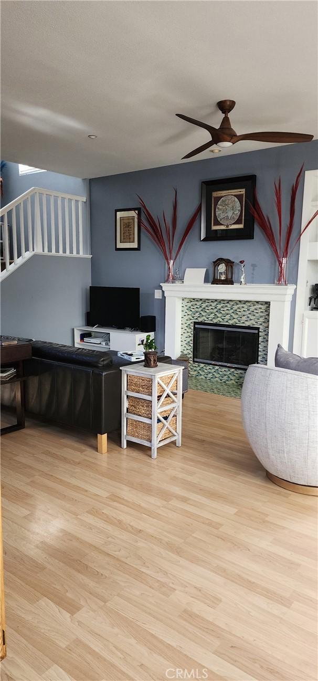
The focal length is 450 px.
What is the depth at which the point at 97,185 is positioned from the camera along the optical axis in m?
6.57

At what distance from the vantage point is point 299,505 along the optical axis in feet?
8.69

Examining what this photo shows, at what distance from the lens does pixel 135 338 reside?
5.84m

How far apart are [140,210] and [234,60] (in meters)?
3.31

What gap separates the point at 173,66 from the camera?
2.92 m

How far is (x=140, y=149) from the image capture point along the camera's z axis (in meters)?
4.88

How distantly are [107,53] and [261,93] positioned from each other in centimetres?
121

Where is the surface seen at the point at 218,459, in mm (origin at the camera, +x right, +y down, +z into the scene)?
(433, 871, 3295)

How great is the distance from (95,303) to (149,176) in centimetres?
191

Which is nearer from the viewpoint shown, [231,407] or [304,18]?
[304,18]

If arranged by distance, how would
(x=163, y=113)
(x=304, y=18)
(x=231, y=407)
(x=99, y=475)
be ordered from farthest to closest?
(x=231, y=407), (x=163, y=113), (x=99, y=475), (x=304, y=18)

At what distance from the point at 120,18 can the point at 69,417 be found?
8.53ft

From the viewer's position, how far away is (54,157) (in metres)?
5.29

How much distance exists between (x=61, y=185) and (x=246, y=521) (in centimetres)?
597

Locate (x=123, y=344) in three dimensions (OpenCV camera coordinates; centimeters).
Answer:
(-47, 5, 598)

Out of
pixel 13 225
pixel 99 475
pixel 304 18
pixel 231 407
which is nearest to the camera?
pixel 304 18

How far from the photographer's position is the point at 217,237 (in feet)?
17.4

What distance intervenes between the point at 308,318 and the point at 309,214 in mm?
1069

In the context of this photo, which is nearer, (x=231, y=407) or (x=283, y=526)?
(x=283, y=526)

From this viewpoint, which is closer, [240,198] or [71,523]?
[71,523]

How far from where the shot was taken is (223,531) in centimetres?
237

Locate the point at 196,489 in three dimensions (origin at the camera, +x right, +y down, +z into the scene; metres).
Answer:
(0.24, 0.94, 2.83)

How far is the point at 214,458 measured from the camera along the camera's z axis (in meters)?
3.30
